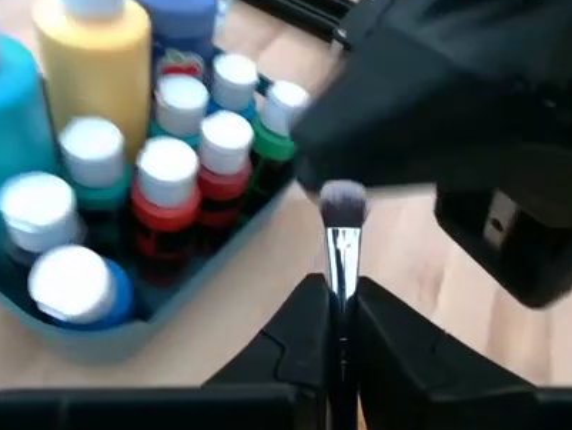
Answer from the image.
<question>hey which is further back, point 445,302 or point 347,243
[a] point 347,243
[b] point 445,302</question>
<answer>b</answer>
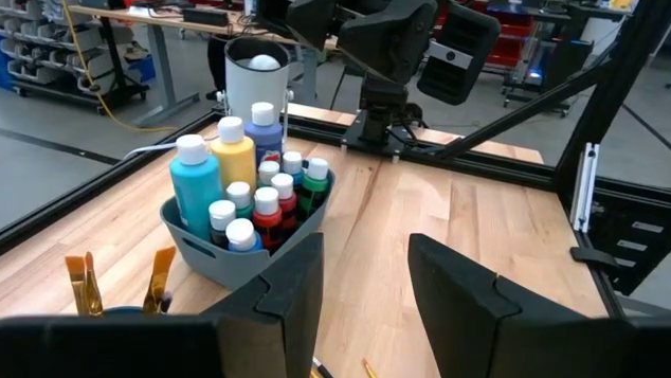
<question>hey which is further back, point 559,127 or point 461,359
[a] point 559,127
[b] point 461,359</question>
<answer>a</answer>
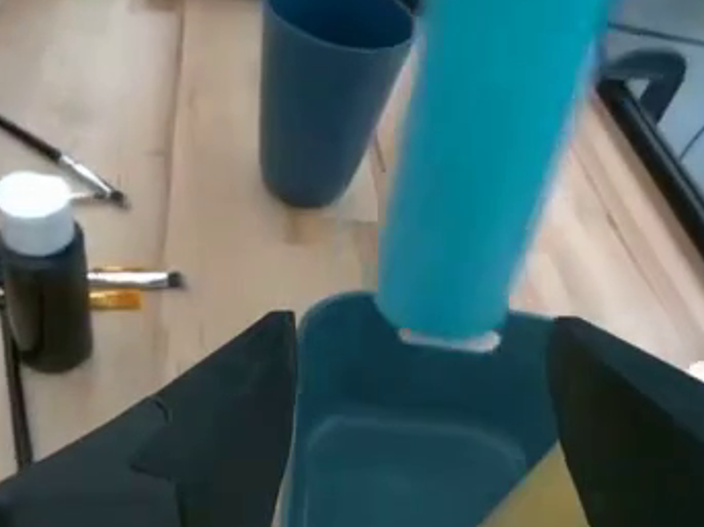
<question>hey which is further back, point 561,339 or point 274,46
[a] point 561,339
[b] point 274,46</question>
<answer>b</answer>
